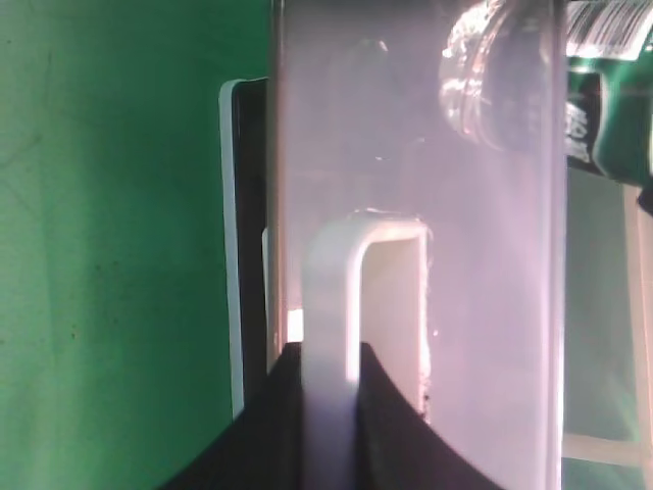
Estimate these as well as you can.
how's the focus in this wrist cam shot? soft, a bit blurry
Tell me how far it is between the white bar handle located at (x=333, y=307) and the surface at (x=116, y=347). 239 millimetres
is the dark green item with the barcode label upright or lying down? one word lying
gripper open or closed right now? can't tell, the fingertips are hidden
